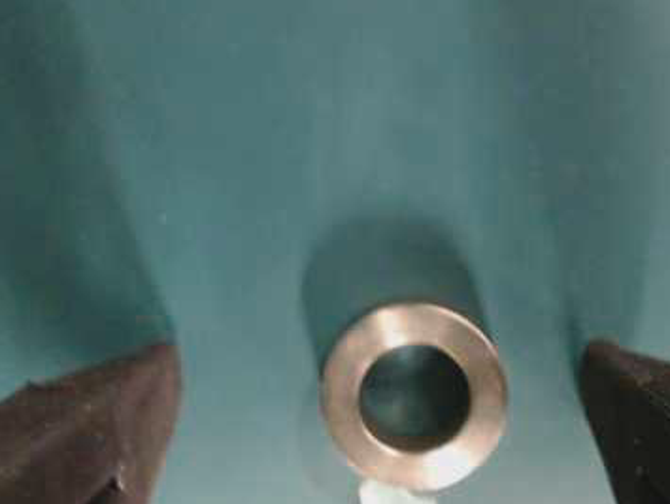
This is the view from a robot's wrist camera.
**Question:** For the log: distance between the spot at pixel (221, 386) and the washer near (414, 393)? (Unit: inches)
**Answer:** 1 in

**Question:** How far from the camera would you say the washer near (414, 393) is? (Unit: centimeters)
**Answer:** 15 cm

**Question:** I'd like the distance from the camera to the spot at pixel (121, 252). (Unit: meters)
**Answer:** 0.15 m

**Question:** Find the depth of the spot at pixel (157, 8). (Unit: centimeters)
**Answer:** 15 cm

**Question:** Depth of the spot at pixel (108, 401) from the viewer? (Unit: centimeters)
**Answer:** 13 cm

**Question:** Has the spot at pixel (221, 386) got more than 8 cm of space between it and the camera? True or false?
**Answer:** true

